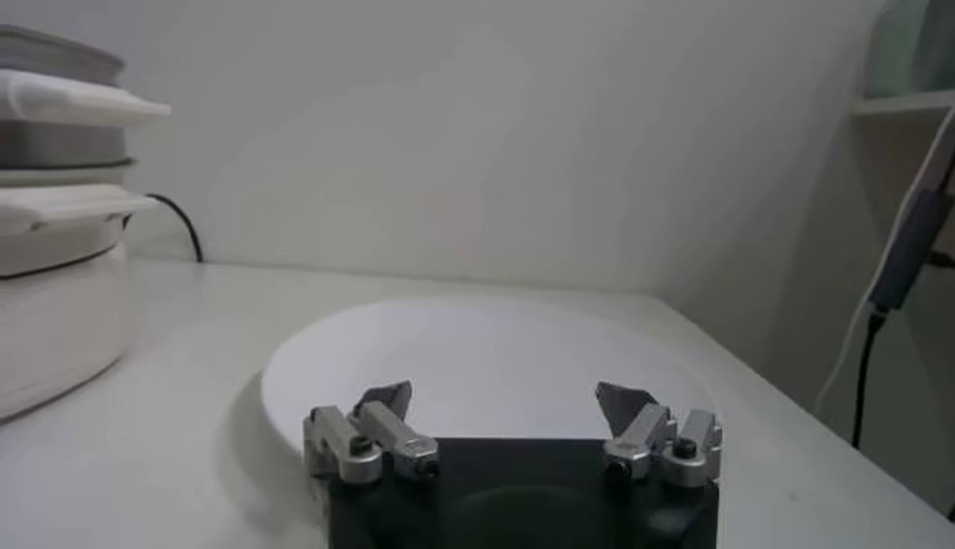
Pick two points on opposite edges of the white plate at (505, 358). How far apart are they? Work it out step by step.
Physical size ~ 31.6 cm
Opposite edges: (262, 379), (677, 360)
Size in the image = sqrt((677 - 262)**2 + (379 - 360)**2) = 415 px
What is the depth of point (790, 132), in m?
0.65
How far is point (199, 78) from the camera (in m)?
0.60
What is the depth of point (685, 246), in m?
0.68
